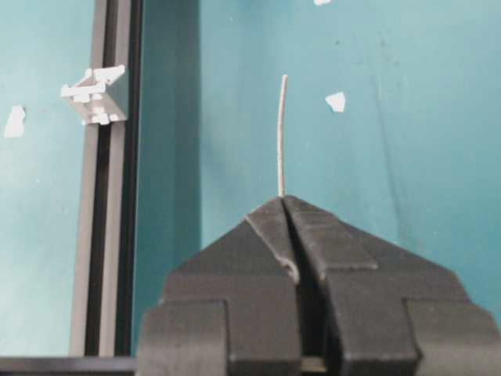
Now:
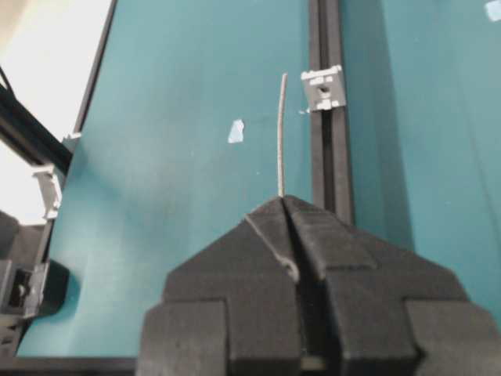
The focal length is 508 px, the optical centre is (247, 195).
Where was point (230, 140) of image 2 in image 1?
[8, 133]
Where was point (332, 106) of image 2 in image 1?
[110, 120]
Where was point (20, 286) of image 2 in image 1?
out of view
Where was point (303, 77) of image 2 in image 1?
[63, 93]
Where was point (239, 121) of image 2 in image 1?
[20, 107]
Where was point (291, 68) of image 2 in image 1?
[85, 42]
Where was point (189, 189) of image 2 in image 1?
out of view
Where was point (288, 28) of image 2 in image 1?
out of view
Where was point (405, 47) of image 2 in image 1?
[214, 28]
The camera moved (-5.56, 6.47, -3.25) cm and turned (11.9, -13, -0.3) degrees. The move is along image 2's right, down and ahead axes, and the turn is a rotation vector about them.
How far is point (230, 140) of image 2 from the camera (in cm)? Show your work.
In image 1: (8, 133)
Lens distortion: small
Corrected for the turn = (8, 133) rotated by (-11.9, 13, 0.3) degrees = (138, 239)
Disparity in y = 239 − 140 = 99 px
Pixels from centre = 239 − 195 = 44 px
Depth = (focal length × move down − pixels from centre × move ahead) / disparity = (508 × 6.47 − 44 × (-3.25)) / 99 = (3286.76 − (-143)) / 99 = 3429.76 / 99 = 34.6 cm
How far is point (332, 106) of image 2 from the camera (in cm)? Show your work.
In image 1: (110, 120)
Lens distortion: small
Corrected for the turn = (110, 120) rotated by (-11.9, 13, 0.3) degrees = (230, 227)
Disparity in y = 227 − 106 = 121 px
Pixels from centre = 227 − 195 = 32 px
Depth = (focal length × move down − pixels from centre × move ahead) / disparity = (508 × 6.47 − 32 × (-3.25)) / 121 = (3286.76 − (-104)) / 121 = 3390.76 / 121 = 28.0 cm
